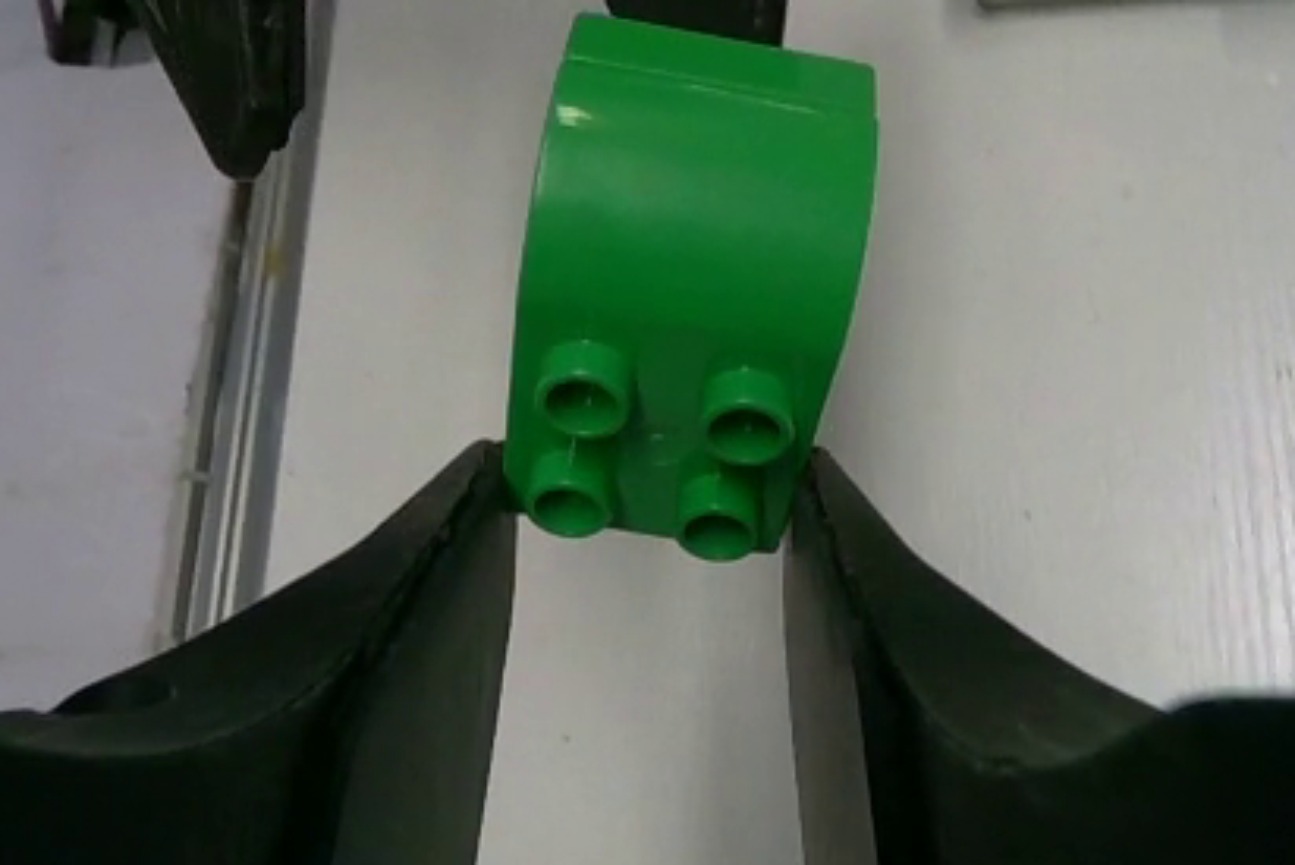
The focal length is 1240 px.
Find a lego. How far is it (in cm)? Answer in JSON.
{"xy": [699, 202], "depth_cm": 11.6}
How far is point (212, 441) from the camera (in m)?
0.472
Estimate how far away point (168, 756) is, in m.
0.053
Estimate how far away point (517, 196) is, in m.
0.456
